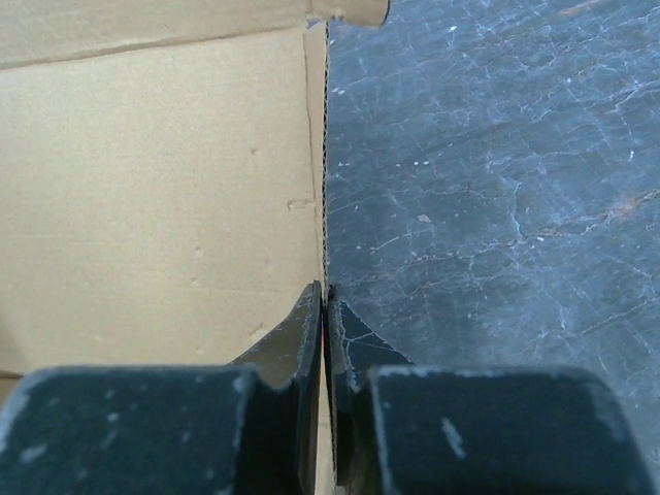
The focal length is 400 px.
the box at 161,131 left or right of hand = Left.
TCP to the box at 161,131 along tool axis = 82 mm.
